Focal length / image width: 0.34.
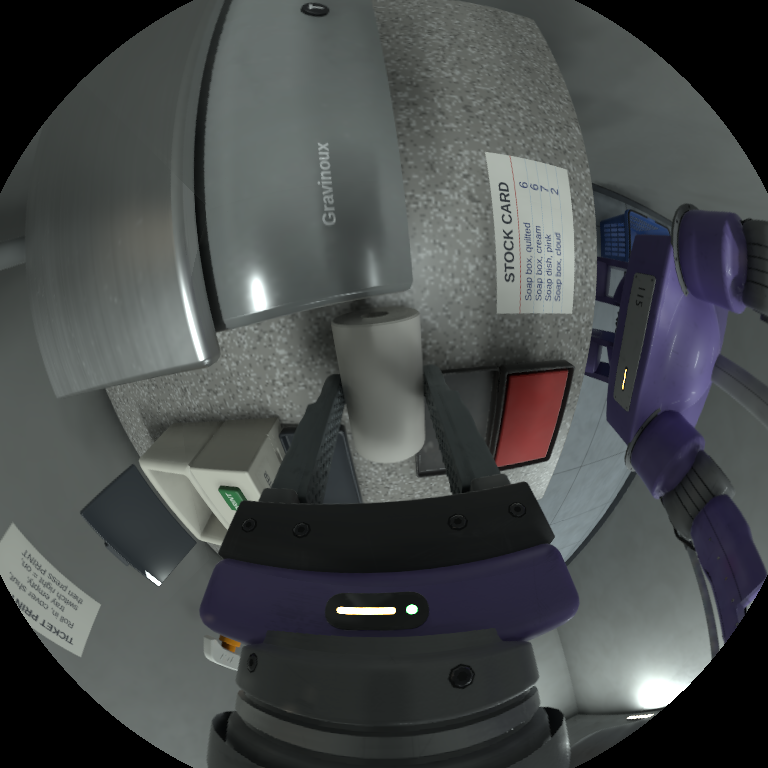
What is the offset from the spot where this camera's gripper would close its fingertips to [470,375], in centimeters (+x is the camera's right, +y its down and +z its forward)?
(6.9, -0.5, 2.9)

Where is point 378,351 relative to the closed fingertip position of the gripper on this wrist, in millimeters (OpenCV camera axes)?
(-2, -14, -43)

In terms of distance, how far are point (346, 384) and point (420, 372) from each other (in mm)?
42

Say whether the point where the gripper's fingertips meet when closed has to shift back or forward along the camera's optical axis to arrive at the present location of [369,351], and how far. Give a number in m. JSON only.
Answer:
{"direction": "back", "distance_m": 0.043}

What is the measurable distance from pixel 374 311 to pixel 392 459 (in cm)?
9.1

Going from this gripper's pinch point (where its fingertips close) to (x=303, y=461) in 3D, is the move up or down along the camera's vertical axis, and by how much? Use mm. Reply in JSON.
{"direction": "down", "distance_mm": 31}

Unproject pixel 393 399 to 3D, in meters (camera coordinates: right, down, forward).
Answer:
(0.005, 0.008, 0.138)

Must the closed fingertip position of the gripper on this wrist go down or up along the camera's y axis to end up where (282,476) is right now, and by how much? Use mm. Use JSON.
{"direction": "down", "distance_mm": 35}

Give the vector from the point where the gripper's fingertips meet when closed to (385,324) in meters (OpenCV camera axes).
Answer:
(0.001, -0.026, -0.048)

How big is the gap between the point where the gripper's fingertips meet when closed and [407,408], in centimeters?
3.2

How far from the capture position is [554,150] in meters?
0.113

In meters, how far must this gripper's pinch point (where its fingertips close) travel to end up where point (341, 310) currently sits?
0.059

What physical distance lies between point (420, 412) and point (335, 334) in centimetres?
6.8

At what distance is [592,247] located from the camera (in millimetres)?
147

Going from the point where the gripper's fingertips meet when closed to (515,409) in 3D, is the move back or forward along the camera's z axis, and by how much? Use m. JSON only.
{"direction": "forward", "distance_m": 0.031}

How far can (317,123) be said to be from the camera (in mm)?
74

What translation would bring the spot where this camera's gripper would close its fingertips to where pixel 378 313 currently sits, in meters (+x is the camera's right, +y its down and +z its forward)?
(-0.003, -0.040, -0.019)

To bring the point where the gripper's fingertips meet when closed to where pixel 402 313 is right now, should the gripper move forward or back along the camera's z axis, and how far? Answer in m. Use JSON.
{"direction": "back", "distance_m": 0.032}

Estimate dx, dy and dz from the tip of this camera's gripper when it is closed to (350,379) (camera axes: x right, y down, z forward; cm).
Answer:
(-1.8, 0.0, -3.0)

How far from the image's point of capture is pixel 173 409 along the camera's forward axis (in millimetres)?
216
